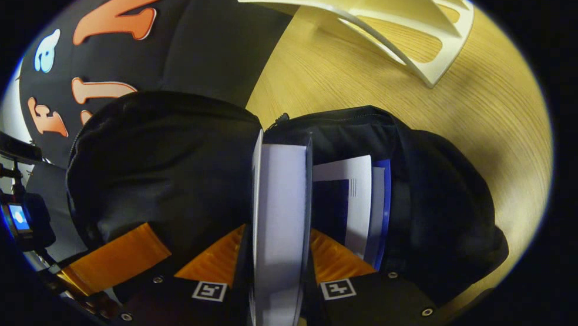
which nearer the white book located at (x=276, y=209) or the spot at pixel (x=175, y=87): The white book located at (x=276, y=209).
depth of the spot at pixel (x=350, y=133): 18.4 cm.
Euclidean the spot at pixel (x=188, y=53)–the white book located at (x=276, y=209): 53.1 cm.
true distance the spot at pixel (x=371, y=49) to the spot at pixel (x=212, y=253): 28.9 cm.
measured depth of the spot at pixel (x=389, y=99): 17.2 cm.
